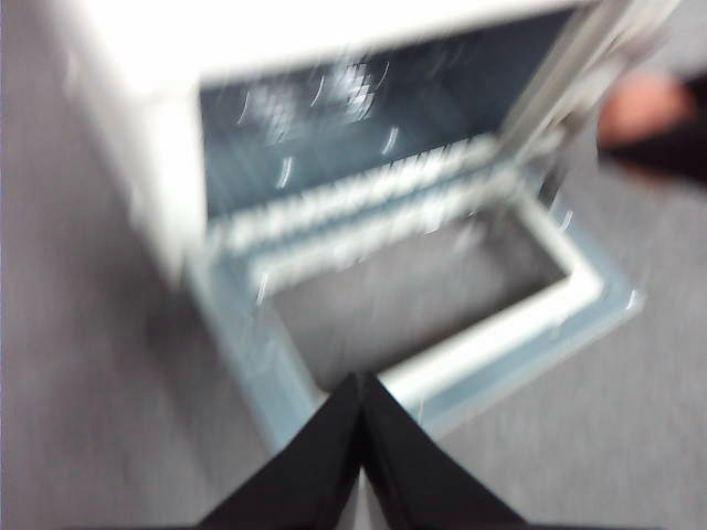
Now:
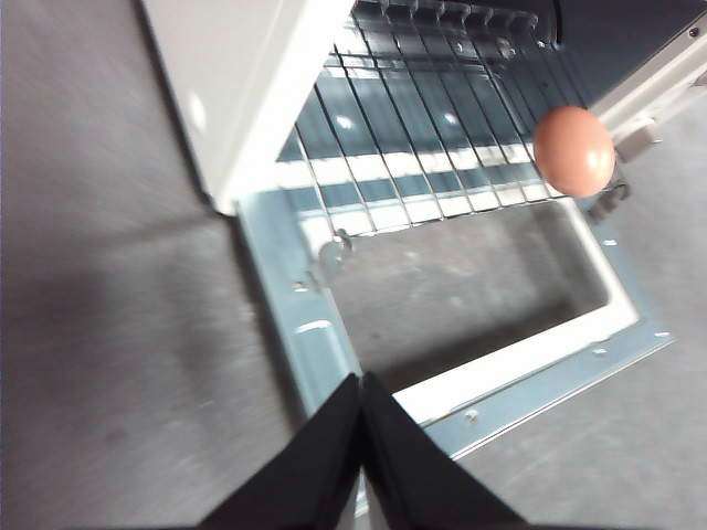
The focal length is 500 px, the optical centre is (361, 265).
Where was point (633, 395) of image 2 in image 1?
[620, 357]
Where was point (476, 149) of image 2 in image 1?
[423, 156]
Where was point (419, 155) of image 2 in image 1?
[364, 177]
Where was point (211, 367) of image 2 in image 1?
[196, 406]
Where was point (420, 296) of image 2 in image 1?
[383, 306]
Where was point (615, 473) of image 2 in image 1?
[604, 435]
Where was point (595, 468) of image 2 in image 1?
[581, 434]
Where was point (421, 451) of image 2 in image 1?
on the gripper
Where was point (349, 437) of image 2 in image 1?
on the gripper
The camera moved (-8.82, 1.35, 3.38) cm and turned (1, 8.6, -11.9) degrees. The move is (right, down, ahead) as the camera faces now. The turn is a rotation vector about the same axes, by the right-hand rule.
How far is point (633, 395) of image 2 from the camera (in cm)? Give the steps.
Match in image 1: (620, 357)
Lens distortion: small
Without the rotation = (620, 357) rotated by (-1, -8.6, 11.9) degrees = (509, 401)
Parallax in x = 509 − 633 = -124 px
Pixels from centre = 509 − 361 = 148 px
Depth = (focal length × move right − pixels from centre × move ahead) ÷ parallax = (500 × (-8.82) − 148 × 3.38) ÷ (-124) = (-4410 − 500.24) ÷ (-124) = -4910.24 ÷ (-124) = 39.6 cm
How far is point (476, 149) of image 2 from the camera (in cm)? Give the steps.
Match in image 1: (423, 156)
Lens distortion: small
Without the rotation = (423, 156) rotated by (-1, -8.6, 11.9) degrees = (368, 173)
Parallax in x = 368 − 476 = -108 px
Pixels from centre = 368 − 361 = 7 px
Depth = (focal length × move right − pixels from centre × move ahead) ÷ parallax = (500 × (-8.82) − 7 × 3.38) ÷ (-108) = (-4410 − 23.66) ÷ (-108) = -4433.66 ÷ (-108) = 41.1 cm
